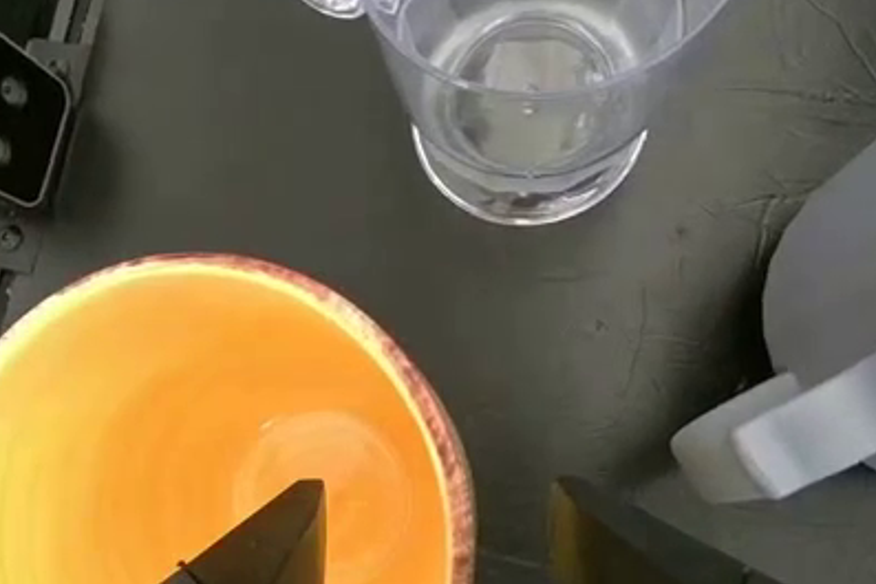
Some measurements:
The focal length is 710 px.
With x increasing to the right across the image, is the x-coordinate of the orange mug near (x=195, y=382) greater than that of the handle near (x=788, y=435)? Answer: No.
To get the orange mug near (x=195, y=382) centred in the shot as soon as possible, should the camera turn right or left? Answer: Left.
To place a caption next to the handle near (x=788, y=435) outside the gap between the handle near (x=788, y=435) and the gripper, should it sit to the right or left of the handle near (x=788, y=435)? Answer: Right.
